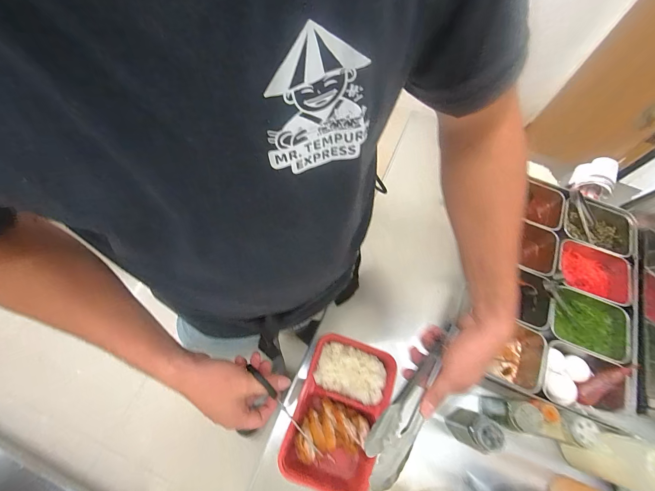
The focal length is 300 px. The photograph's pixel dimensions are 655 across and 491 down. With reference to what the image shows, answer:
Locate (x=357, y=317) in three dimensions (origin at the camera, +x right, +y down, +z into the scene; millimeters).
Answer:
(85, 204, 847)

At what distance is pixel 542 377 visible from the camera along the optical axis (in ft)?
1.557

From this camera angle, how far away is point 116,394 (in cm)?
126.6

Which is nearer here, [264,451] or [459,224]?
[459,224]

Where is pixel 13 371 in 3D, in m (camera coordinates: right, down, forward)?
(-1.219, 0.487, 1.157)

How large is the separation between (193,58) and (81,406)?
61.17 inches

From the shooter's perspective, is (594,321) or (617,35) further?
(617,35)

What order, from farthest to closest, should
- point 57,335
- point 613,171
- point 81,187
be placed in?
point 57,335 → point 613,171 → point 81,187

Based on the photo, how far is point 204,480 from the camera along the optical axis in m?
1.069

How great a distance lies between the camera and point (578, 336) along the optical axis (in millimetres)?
533

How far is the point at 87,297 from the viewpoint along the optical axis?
32.1cm

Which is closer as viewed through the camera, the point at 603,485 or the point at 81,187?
the point at 81,187

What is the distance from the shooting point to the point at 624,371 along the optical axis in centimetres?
47.5

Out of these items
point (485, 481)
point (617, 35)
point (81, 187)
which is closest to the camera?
point (81, 187)

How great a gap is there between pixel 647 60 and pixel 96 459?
228.8 centimetres

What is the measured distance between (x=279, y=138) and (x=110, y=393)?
155.8 cm

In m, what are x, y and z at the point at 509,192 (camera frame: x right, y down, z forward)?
(0.188, -0.055, 0.309)

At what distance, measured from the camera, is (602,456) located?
0.425 m

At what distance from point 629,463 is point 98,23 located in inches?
26.52

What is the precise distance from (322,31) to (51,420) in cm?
156.7

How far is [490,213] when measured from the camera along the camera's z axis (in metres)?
0.327

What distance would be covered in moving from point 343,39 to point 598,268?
2.259 ft

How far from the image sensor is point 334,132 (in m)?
0.200
